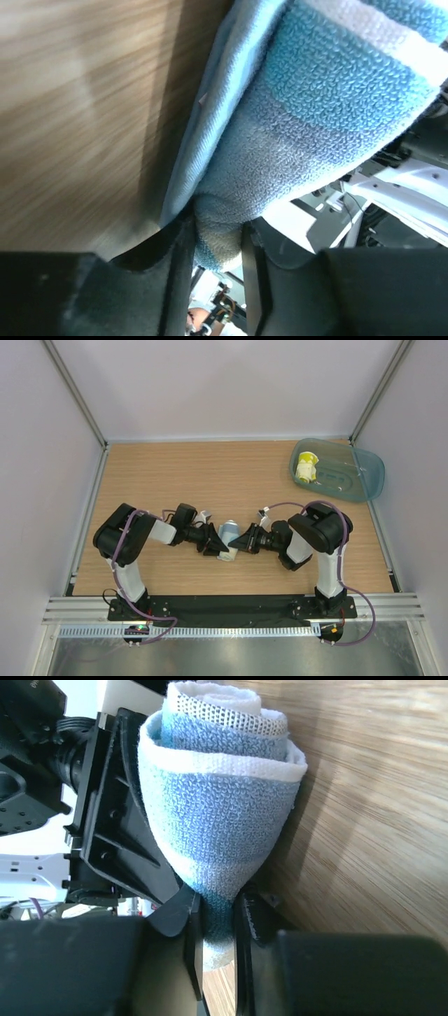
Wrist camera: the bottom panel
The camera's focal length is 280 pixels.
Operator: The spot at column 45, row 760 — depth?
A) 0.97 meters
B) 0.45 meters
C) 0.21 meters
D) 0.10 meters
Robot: C
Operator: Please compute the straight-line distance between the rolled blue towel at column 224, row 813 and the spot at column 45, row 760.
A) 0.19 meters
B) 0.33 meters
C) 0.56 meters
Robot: A
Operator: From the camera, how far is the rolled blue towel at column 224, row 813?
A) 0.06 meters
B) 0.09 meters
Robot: B
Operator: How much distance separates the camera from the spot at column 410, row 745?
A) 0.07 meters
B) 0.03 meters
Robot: A
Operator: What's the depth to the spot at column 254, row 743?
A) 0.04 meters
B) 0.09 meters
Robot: B
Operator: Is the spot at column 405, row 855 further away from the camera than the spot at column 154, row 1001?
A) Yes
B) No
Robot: A
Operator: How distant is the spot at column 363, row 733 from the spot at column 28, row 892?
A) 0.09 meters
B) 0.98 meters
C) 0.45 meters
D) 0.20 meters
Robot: C
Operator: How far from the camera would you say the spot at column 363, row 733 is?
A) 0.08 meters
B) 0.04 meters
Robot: A
